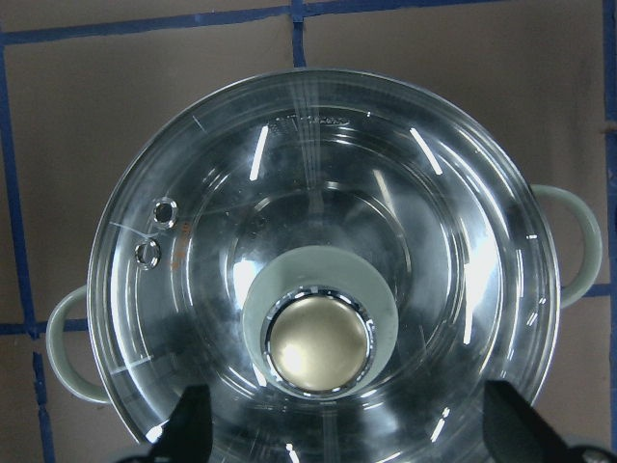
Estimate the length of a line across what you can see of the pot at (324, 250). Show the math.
Physical size ≈ 24.0 cm
Opposite edges: (119, 183), (537, 392)
Apparent size = √((537 − 119)² + (392 − 183)²) = 467 px
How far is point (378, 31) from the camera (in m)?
0.349
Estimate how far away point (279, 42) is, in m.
0.353
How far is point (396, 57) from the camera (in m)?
0.350
